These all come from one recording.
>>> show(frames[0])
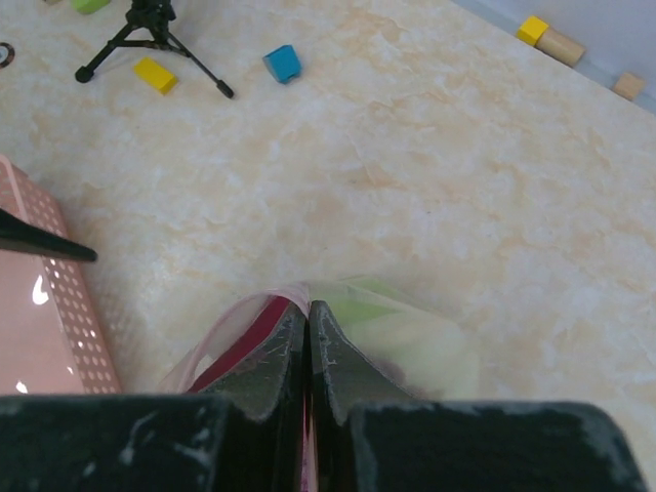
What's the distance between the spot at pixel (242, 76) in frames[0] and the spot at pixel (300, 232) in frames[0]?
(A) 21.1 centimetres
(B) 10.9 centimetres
(A) 21.1 centimetres

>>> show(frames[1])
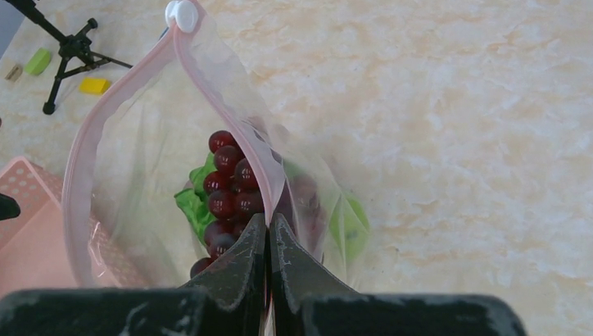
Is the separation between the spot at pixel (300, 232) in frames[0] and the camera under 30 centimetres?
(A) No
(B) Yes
(A) No

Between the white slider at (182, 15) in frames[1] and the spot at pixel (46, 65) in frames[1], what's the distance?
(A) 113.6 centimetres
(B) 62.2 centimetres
(B) 62.2 centimetres

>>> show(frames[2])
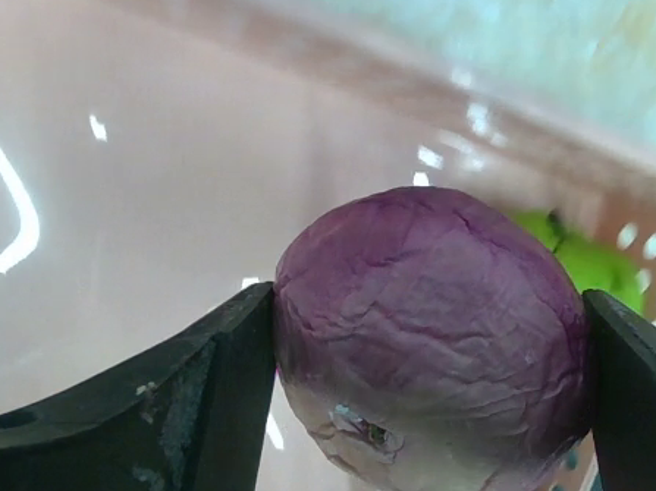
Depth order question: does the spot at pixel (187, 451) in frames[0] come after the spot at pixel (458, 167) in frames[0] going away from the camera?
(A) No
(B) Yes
(A) No

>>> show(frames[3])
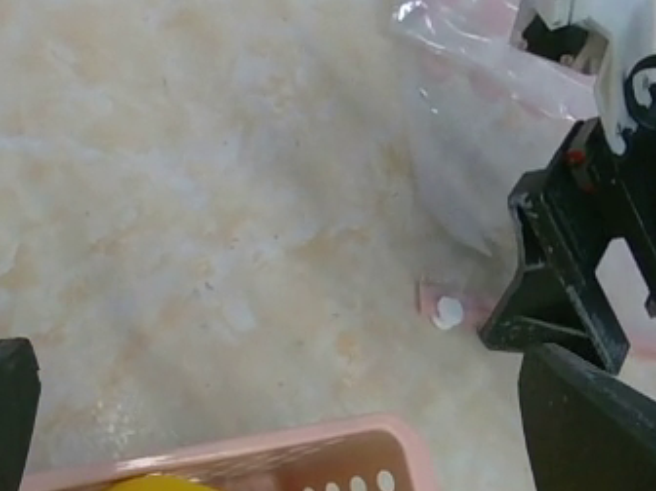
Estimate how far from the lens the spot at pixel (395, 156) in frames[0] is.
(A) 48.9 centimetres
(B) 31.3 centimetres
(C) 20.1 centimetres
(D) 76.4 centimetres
(A) 48.9 centimetres

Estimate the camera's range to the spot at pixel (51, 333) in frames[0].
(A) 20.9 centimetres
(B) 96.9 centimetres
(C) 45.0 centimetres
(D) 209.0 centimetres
(C) 45.0 centimetres

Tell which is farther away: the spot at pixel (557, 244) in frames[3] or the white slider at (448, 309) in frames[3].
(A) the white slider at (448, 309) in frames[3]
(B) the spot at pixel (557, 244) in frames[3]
(A) the white slider at (448, 309) in frames[3]

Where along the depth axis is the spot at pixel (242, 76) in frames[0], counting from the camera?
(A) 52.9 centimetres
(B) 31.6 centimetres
(A) 52.9 centimetres

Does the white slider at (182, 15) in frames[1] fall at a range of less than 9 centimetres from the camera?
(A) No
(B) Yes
(A) No

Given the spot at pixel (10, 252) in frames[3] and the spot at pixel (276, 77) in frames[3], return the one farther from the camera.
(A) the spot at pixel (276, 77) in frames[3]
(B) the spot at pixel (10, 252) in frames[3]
(A) the spot at pixel (276, 77) in frames[3]

